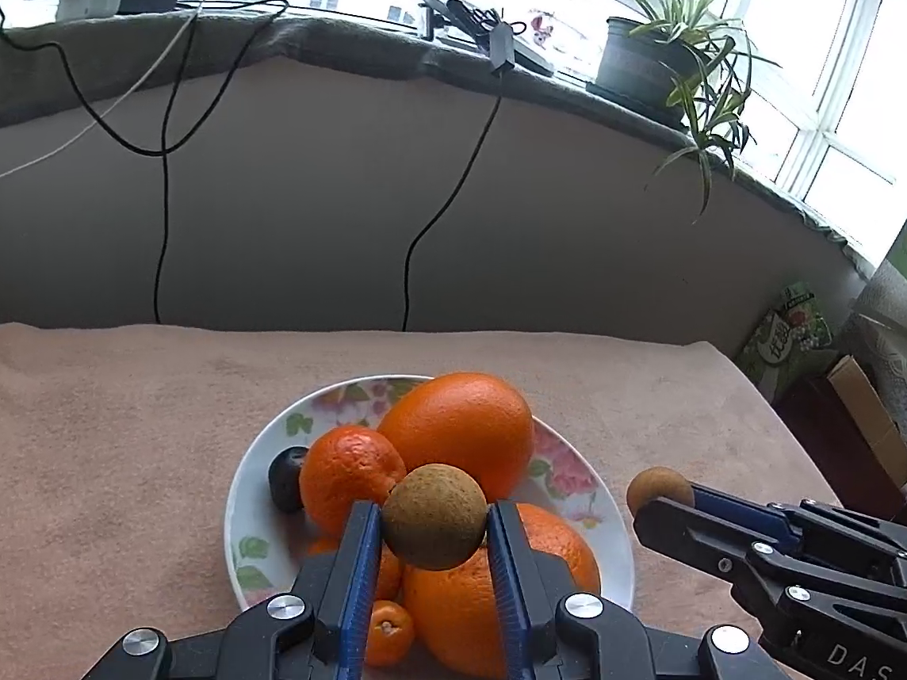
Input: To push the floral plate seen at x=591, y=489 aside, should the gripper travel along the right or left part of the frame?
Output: right
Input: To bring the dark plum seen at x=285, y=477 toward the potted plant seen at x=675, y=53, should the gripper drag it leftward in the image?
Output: no
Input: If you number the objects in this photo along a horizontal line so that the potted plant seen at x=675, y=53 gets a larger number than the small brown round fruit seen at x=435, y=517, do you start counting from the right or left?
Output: left
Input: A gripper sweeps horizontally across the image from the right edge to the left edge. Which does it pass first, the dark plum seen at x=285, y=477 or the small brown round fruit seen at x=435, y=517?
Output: the small brown round fruit
